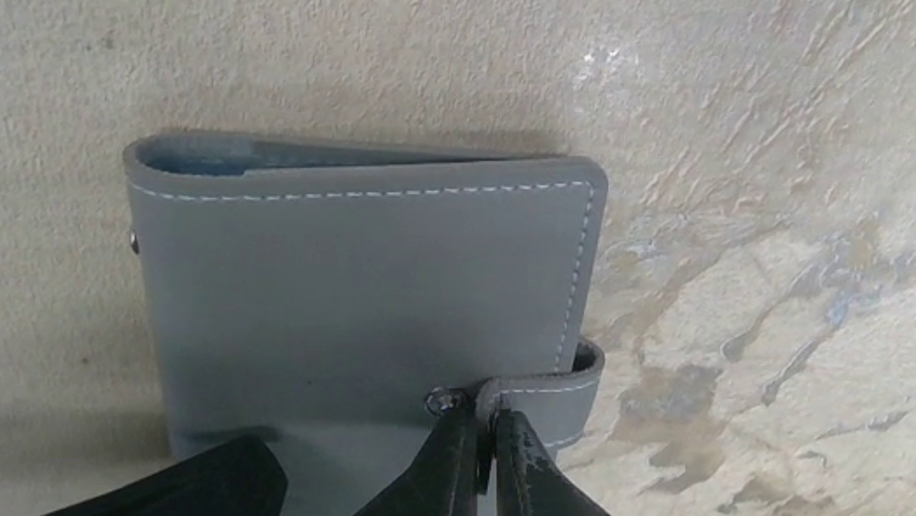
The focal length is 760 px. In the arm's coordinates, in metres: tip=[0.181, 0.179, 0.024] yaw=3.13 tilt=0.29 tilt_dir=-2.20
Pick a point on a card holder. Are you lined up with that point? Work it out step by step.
Card holder: pixel (364, 273)
Where the gripper would land: (474, 368)
Gap right in the image: about -0.021 m
Gap up in the image: about 0.036 m
Image right, in the arm's axes = (cos(yaw), sin(yaw)) = (cos(3.13), sin(3.13)) = (-1.000, 0.012)
Image up, in the arm's axes = (-sin(yaw), cos(yaw)) = (-0.012, -1.000)
Move = gap right * image right + gap up * image up = -0.021 * (-1.000, 0.012) + 0.036 * (-0.012, -1.000) = (0.021, -0.036) m
Target = tip + move = (0.181, 0.179) + (0.021, -0.036) = (0.202, 0.143) m
Distance to move = sqrt(0.021^2 + (-0.036)^2) = 0.042 m
Lined up (within 0.02 m)? 0.042 >= 0.02, so no
